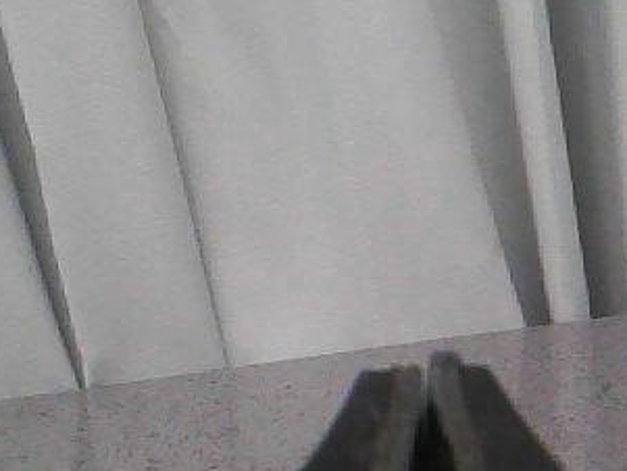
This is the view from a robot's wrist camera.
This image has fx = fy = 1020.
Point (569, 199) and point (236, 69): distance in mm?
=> 226
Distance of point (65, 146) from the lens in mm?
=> 618
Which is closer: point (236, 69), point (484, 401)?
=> point (484, 401)
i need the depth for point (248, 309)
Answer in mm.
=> 660
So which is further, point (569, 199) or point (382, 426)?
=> point (569, 199)
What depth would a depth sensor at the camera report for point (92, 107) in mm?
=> 613
